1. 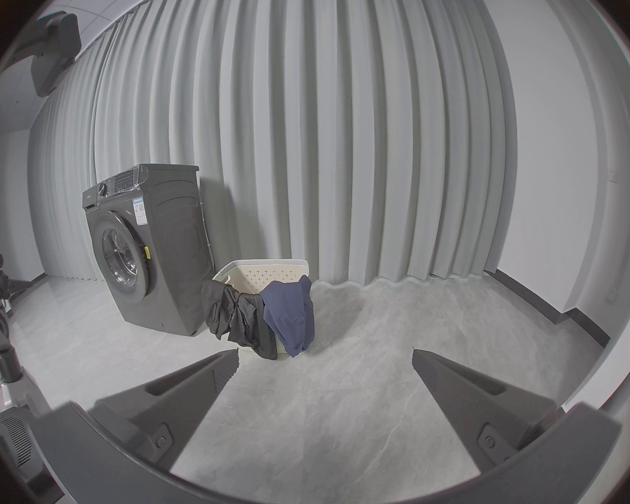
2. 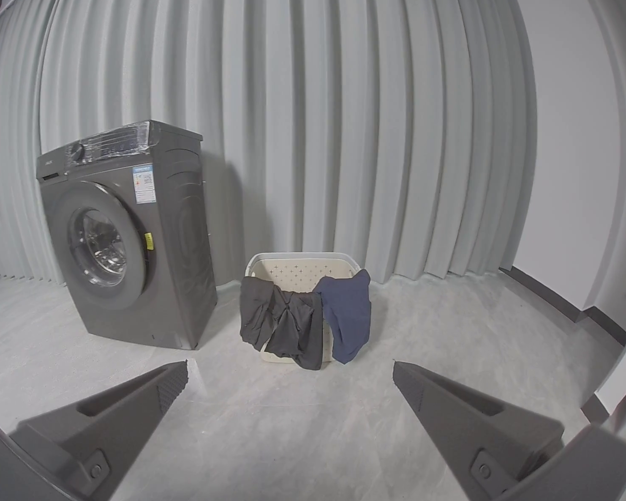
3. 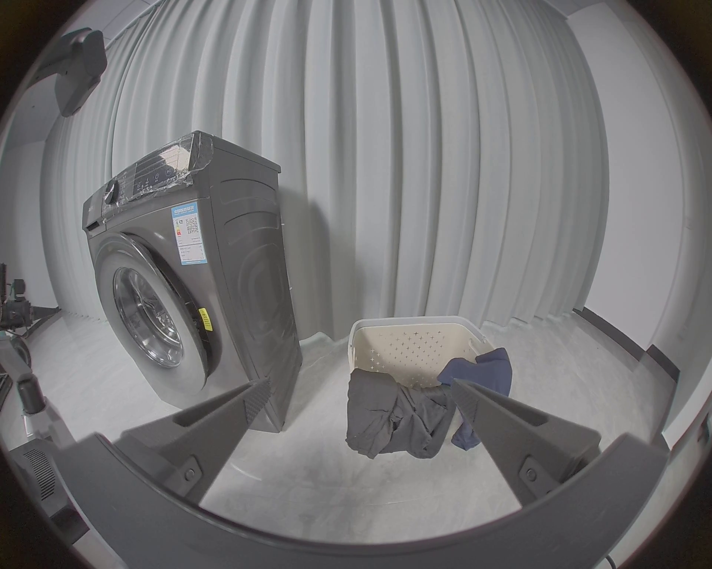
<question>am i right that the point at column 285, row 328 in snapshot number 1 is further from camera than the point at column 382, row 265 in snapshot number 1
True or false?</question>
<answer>false</answer>
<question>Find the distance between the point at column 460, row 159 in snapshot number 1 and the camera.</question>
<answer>about 37.6 inches</answer>
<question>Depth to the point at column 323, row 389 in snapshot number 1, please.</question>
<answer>about 22.8 inches</answer>
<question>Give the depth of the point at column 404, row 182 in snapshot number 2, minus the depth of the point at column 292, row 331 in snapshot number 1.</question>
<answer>22.3 inches</answer>
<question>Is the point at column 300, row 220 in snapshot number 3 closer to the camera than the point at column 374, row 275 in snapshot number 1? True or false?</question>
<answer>true</answer>
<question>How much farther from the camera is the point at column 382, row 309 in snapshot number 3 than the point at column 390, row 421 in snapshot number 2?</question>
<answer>14.8 inches</answer>
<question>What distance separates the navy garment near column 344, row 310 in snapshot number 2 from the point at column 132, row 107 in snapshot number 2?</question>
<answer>about 54.0 inches</answer>
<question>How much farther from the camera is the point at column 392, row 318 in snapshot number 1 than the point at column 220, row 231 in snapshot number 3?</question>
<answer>23.9 inches</answer>
